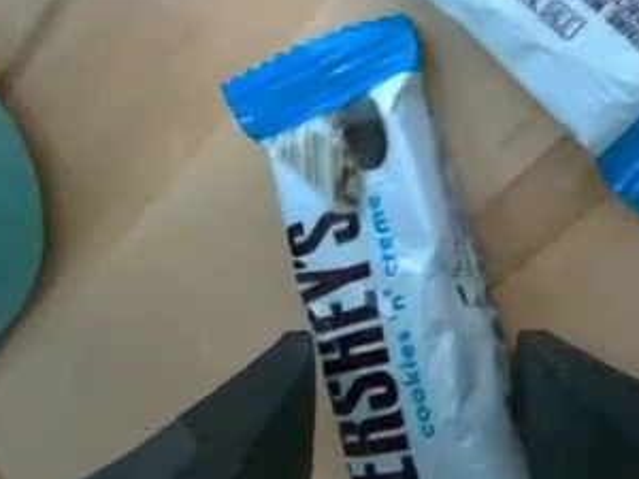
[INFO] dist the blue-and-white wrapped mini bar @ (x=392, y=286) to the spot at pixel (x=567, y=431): 3.4 centimetres
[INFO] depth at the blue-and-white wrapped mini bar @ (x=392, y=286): 10.7 centimetres
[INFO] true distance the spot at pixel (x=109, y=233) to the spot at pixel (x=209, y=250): 2.6 centimetres
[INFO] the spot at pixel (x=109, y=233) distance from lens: 14.6 centimetres
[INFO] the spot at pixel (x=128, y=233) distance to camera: 14.4 centimetres
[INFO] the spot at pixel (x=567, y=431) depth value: 8.4 centimetres
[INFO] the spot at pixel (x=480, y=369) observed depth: 10.3 centimetres
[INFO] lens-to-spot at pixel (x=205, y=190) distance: 13.3 centimetres
